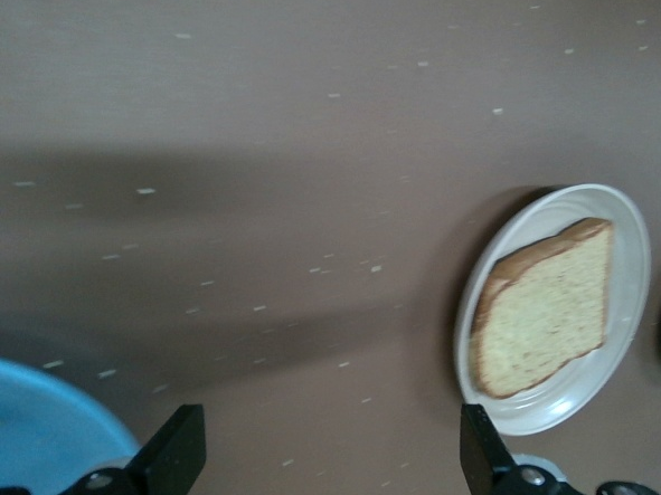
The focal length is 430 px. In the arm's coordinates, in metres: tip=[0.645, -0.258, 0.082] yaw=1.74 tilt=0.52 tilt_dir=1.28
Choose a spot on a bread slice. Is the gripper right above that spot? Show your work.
Bread slice: pixel (540, 317)
Where the gripper would land: (267, 316)
Offset right in the picture ~ 0.199 m
Offset up in the picture ~ -0.042 m
Picture right, in the arm's axes = (cos(yaw), sin(yaw)) = (cos(1.74), sin(1.74)) = (-0.168, 0.986)
Picture up, in the arm's axes = (-sin(yaw), cos(yaw)) = (-0.986, -0.168)
Move = offset right * picture right + offset up * picture up = 0.199 * (-0.168, 0.986) + (-0.042) * (-0.986, -0.168) = (0.008, 0.203) m
Target = tip + move = (0.645, -0.258) + (0.008, 0.203) = (0.653, -0.055) m
Distance to move = sqrt(0.008**2 + 0.203**2) = 0.203 m
Lined up (within 0.02 m)? 0.203 >= 0.02, so no
